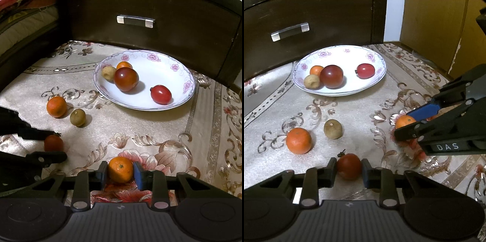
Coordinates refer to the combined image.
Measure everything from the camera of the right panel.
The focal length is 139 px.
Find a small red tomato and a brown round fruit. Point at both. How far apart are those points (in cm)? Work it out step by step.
Small red tomato: pixel (349, 164), depth ~ 13.6 cm
Brown round fruit: pixel (333, 129), depth ~ 17.4 cm
Offset in the image plane ~ 4.0 cm
Depth offset = 17.4 - 13.6 = 3.8 cm
Total distance = sqrt(offset in the image plane**2 + depth offset**2) = sqrt(4.0**2 + 3.8**2) = 5.5 cm
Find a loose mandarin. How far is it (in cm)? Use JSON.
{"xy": [299, 141], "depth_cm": 15.9}
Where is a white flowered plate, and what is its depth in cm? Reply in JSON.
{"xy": [340, 94], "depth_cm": 19.1}
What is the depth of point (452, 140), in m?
0.080
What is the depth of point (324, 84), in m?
0.222
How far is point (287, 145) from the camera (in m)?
0.160
